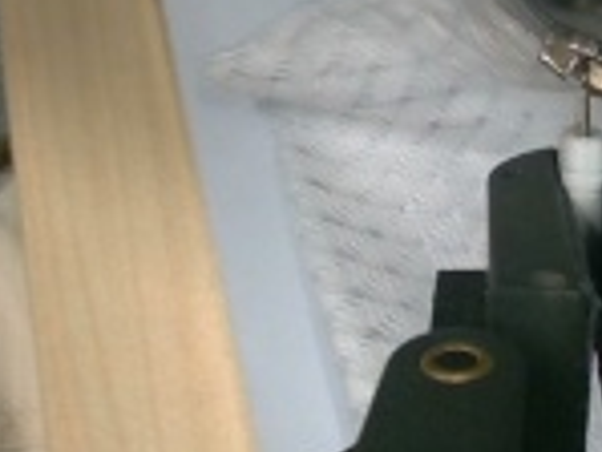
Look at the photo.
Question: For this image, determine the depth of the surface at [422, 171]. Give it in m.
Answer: 0.142

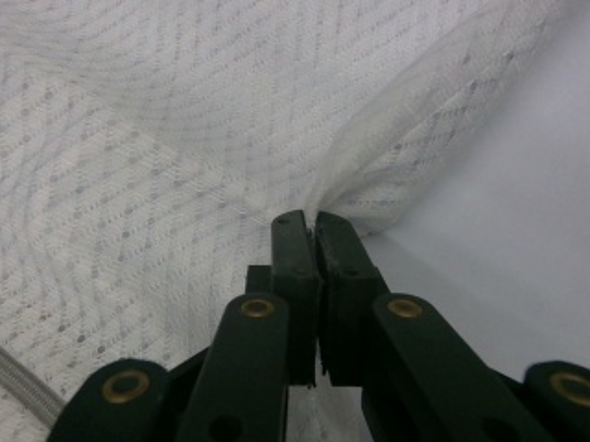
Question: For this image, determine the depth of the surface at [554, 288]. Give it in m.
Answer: 0.127

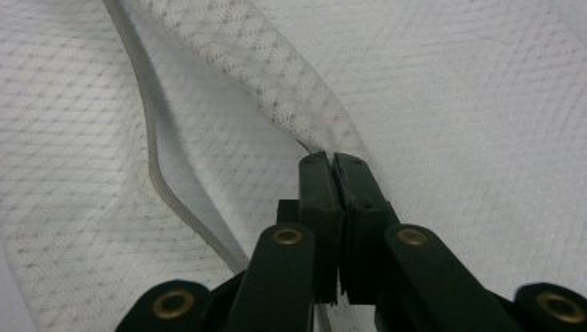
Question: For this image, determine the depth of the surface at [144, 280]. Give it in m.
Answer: 0.147

